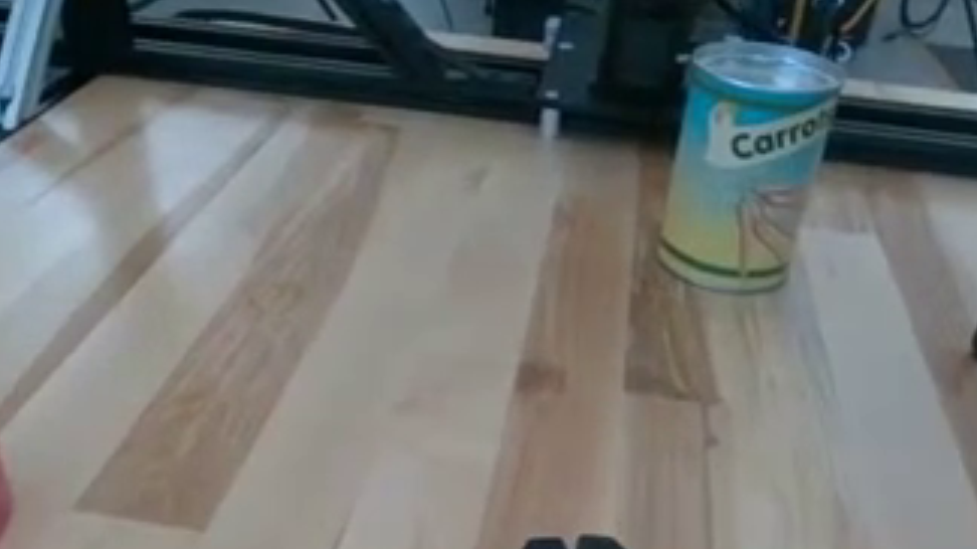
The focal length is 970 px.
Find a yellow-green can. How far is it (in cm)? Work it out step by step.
Location: (764, 85)
Endpoints: (709, 288), (773, 46)
Size in the image = √((773 − 709)² + (288 − 46)²) = 250 px
True size ≈ 11.3 cm
Depth = focal length × true size / size in the image = 970 × 11.3 / 250 = 43.8 cm
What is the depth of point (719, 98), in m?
0.421
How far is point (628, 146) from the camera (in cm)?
61.0
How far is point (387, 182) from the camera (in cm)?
54.7
